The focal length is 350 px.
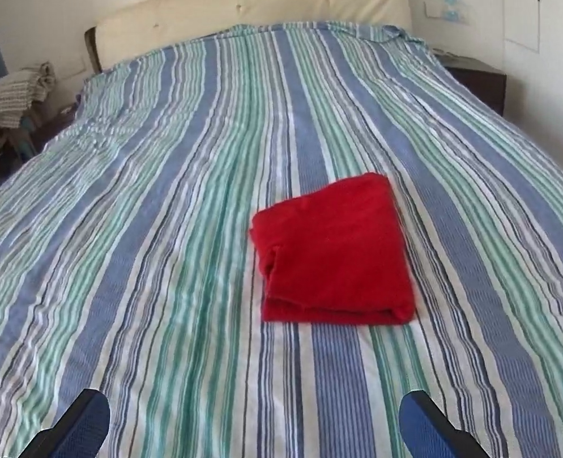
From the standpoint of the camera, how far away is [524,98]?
5.012 feet

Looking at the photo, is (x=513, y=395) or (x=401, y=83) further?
(x=401, y=83)

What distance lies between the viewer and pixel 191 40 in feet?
4.939

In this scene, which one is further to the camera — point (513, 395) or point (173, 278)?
point (173, 278)

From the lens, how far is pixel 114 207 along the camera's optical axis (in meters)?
0.686

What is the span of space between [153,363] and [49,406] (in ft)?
0.521

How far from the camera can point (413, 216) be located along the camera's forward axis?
52.2cm

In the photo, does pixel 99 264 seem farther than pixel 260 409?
Yes

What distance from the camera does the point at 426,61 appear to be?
4.341ft

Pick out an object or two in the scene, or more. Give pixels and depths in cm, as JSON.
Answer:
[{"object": "padded headboard", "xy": [250, 10], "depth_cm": 145.6}, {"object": "striped bed", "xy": [154, 267], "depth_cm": 50.8}, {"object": "red cloth", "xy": [336, 253], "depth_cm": 42.3}]

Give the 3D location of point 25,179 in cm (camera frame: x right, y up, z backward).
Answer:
(-90.0, 22.3, -100.8)

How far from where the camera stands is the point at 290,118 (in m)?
0.965

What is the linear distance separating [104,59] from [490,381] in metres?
2.104

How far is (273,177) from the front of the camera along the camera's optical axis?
2.183ft

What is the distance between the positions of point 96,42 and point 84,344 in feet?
6.136

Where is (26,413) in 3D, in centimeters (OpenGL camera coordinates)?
(-33.2, -22.5, -31.9)

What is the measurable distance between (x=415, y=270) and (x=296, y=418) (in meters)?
0.245

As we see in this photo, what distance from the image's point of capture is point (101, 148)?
1.043 meters
